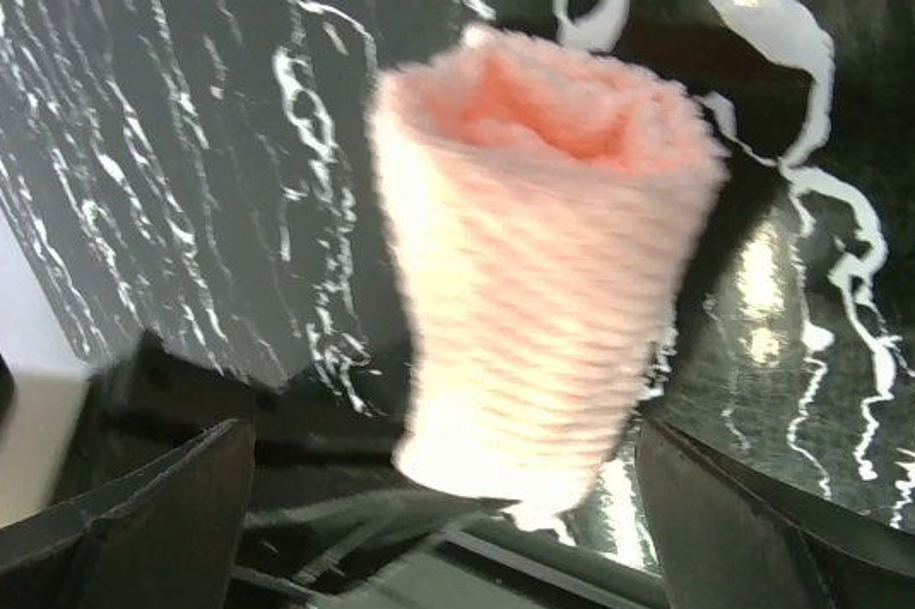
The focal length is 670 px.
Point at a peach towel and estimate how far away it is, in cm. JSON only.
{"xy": [549, 177], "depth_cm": 13.2}
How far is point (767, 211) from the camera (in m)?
0.157
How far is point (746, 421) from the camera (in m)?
0.186
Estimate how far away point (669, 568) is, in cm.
12.8
